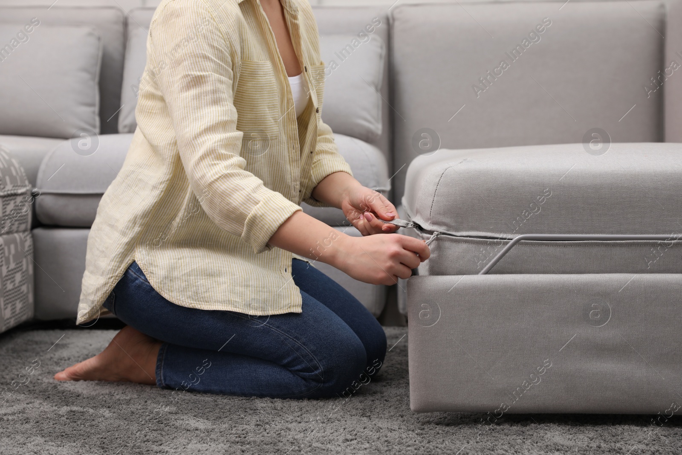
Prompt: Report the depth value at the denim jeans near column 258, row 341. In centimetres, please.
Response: 131cm

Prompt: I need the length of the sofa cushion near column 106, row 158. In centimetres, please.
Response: 77cm

